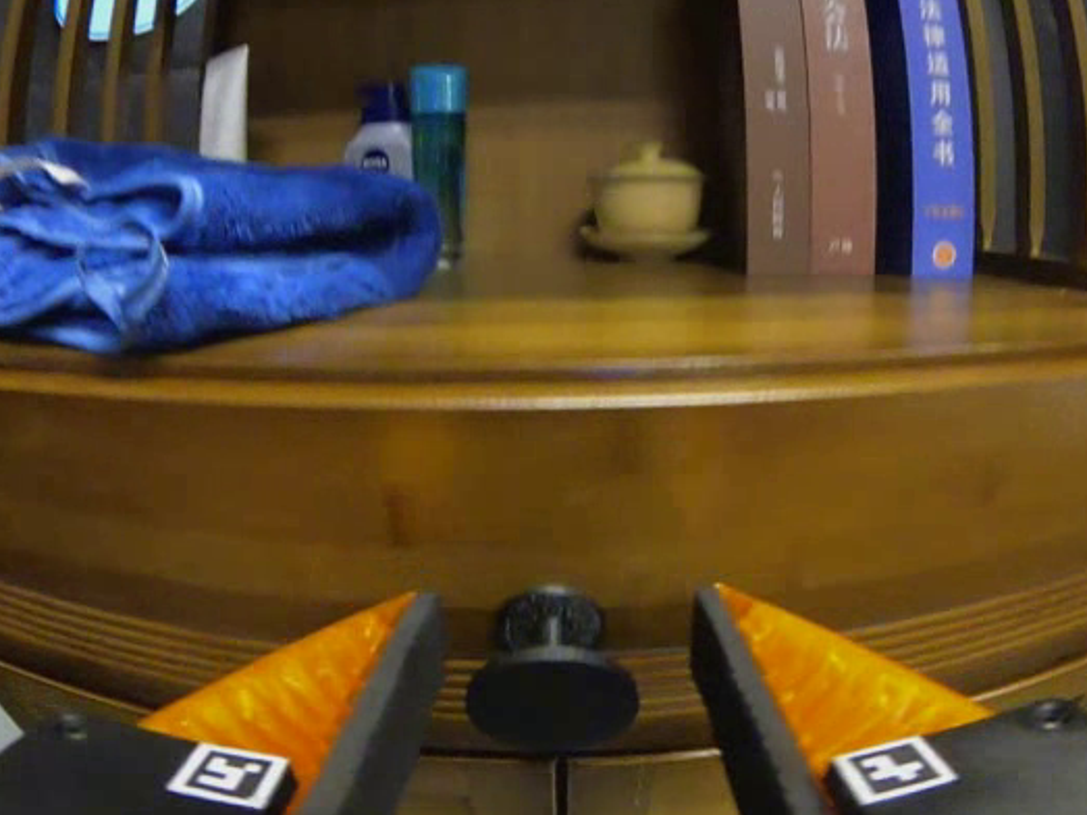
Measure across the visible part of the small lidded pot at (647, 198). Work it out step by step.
True size ≈ 6.7 cm
Edge pixels: (593, 201), (701, 201)
Size in pixels = 701 − 593 = 108 px
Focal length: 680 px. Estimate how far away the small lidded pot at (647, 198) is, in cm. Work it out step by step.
Distance = focal length × true size ÷ size in pixels = 680 × 6.7 ÷ 108 = 42.2 cm
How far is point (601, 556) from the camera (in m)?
0.163
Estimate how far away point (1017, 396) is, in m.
0.156
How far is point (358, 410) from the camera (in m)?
0.153
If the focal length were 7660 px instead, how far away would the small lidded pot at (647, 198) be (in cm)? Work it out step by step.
Distance = focal length × true size ÷ size in pixels = 7660 × 6.7 ÷ 108 = 475.2 cm
